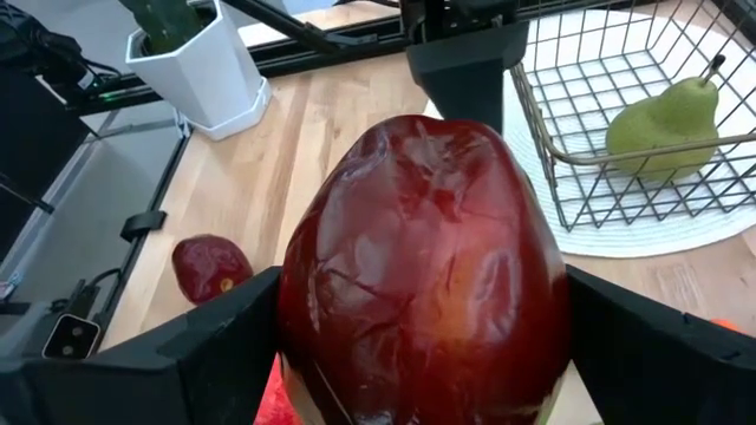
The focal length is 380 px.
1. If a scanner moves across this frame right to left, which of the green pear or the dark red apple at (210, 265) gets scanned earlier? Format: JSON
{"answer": "the green pear"}
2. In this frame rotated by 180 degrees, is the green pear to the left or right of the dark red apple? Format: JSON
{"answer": "left"}
